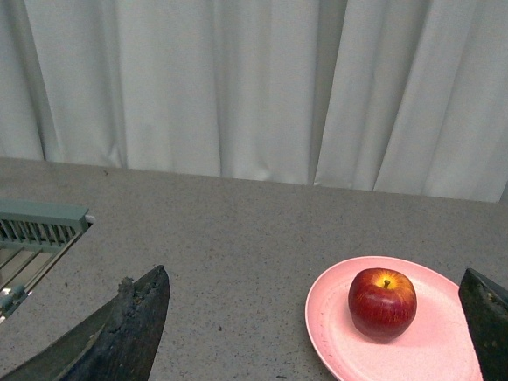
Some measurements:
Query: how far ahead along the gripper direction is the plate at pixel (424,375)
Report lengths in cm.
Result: About 16.3 cm, forward only.
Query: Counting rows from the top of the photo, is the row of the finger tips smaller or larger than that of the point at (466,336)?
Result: The row number is smaller for the finger tips.
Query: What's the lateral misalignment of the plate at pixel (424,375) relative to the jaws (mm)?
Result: Roughly 150 mm right for the plate at pixel (424,375).
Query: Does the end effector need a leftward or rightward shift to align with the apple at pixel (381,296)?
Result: right
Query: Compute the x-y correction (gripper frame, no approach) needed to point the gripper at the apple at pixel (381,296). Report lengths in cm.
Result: In the end effector's frame, pointing the fingers straight at the apple at pixel (381,296) calls for a shift of 10.3 cm right and 20.2 cm down.
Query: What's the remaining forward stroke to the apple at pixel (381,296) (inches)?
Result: Estimated 8.2 in.
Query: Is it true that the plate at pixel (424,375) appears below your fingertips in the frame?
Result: Yes.
